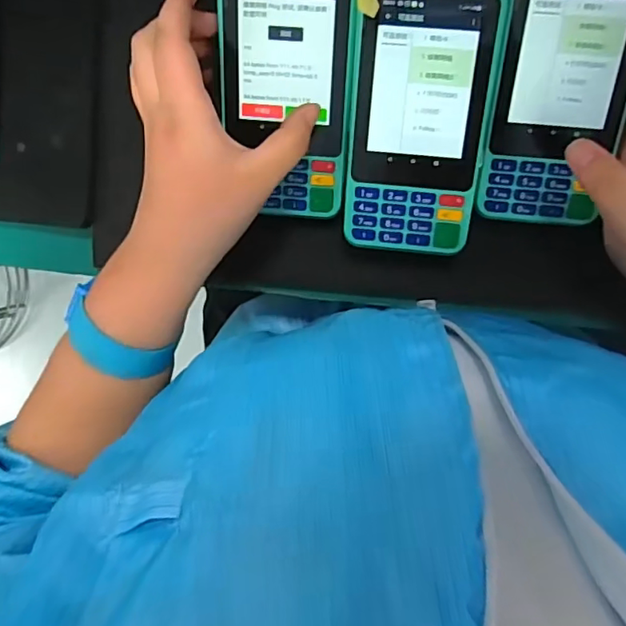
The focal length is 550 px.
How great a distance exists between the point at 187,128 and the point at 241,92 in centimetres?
5.7

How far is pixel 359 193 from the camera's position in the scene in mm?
310

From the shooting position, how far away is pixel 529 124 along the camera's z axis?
0.292 metres

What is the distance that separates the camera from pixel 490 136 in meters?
0.297

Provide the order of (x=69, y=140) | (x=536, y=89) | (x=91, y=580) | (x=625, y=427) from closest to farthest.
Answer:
(x=91, y=580)
(x=625, y=427)
(x=536, y=89)
(x=69, y=140)

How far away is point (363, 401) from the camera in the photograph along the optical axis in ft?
0.725

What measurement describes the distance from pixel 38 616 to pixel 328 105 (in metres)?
0.254

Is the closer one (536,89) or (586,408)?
(586,408)

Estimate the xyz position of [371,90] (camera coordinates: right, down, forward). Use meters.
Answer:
(0.032, -0.121, 0.285)

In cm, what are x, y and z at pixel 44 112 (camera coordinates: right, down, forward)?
(-17.4, -13.1, 35.0)

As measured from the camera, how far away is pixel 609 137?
0.962 feet

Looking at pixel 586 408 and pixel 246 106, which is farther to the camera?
pixel 246 106

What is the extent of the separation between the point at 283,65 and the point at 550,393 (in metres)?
0.213

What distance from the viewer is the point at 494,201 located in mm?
316

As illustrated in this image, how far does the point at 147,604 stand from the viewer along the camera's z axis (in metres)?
0.178

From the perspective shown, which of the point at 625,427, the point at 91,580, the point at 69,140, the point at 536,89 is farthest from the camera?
the point at 69,140

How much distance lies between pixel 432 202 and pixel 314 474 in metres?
0.172

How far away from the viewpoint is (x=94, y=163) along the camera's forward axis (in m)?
0.351

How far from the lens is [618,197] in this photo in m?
0.254

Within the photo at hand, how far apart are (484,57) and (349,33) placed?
71mm

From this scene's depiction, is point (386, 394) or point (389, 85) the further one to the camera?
point (389, 85)

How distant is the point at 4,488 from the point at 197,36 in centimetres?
26.4

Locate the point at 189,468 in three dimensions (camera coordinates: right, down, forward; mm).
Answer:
(-44, 55, 210)
